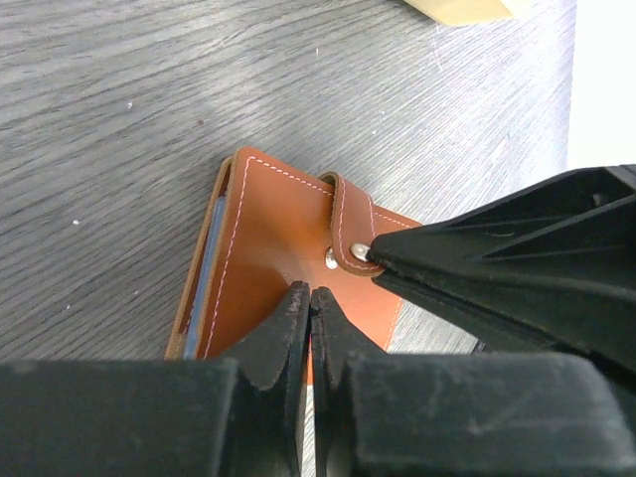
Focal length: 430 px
Estimate how far the surface at (76, 406) lies from the surface at (306, 357) in the physical scene. Give it in cm. Roughly is fine. Format: JSON
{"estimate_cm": 9}

Looking at this photo, is the surface at (445, 122) or the surface at (143, 39) farther from where the picture was taken? Format: JSON
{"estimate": "surface at (445, 122)"}

The surface at (457, 289) and the surface at (76, 140): distance? Give it in cm. Roughly is fine. Format: JSON
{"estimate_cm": 11}

Determine whether the surface at (76, 406) is positioned at a distance of less than 6.1 centimeters from the camera. Format: JSON
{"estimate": true}

What's the distance to the surface at (76, 140) from the camera position? Give it in cm. Roughly is fine. Format: JSON
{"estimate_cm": 10}

How distant is the surface at (445, 122) from the surface at (143, 39)? Give it in cm. Roughly is fine. Format: JSON
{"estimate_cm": 19}

Please tell me the depth of the surface at (275, 300) as seen from the camera. Give it in cm. Roughly is fine. Format: JSON
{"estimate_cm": 14}

In this photo, does the surface at (306, 357) lie less than 5 centimeters from the point the shot was taken from? Format: JSON
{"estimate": false}

